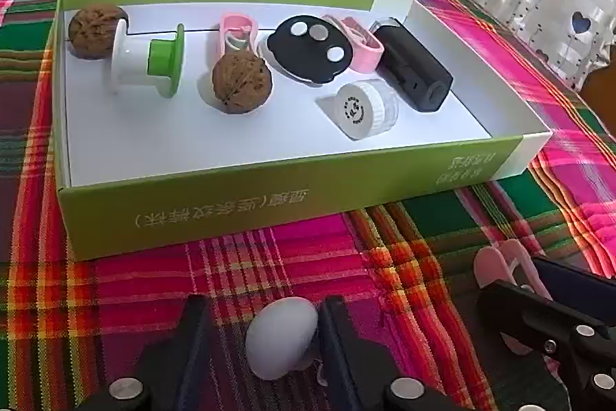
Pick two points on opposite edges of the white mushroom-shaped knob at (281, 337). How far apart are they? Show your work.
Physical size ≈ 2.2 cm
Opposite edges: (281, 298), (281, 378)
Size in pixels = 378 − 298 = 80 px
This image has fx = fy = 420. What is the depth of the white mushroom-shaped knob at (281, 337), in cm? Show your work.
Distance = focal length × physical size ÷ size in pixels = 420 × 2.2 ÷ 80 = 11.6 cm
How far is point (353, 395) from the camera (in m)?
0.08
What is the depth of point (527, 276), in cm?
15.0
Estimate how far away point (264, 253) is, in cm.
14.9
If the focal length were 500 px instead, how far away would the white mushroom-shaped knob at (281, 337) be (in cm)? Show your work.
Distance = focal length × physical size ÷ size in pixels = 500 × 2.2 ÷ 80 = 13.8 cm
